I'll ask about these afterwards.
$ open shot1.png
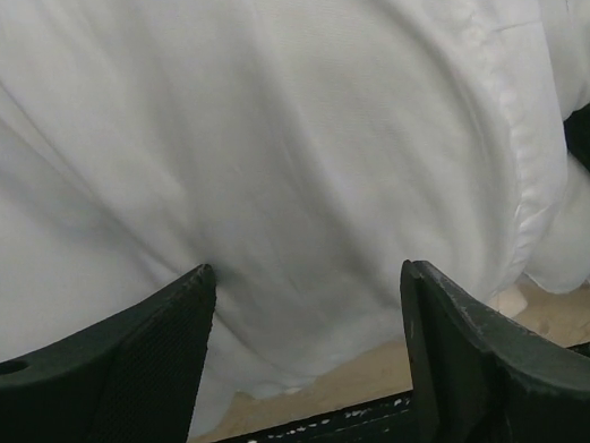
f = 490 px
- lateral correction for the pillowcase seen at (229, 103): left
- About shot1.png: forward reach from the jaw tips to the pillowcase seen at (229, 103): 2.8 centimetres
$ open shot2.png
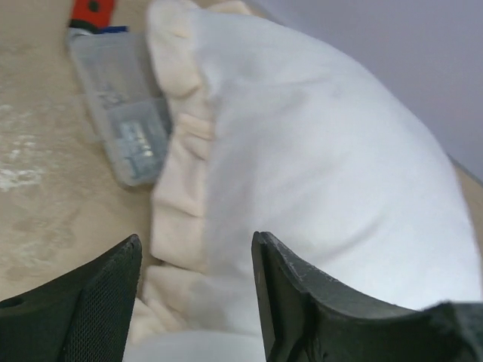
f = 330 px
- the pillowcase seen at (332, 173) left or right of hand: right
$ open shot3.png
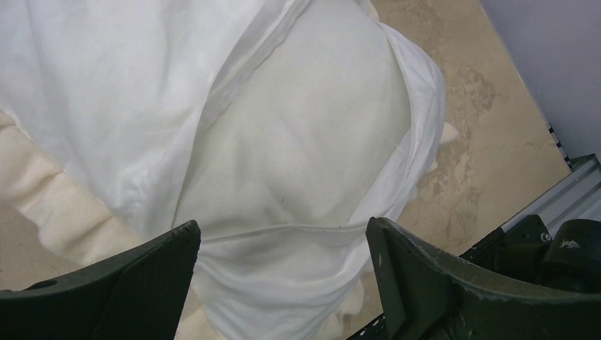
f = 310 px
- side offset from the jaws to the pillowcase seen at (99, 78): 11.3 centimetres left
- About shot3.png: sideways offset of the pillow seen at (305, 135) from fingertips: 0.8 centimetres right
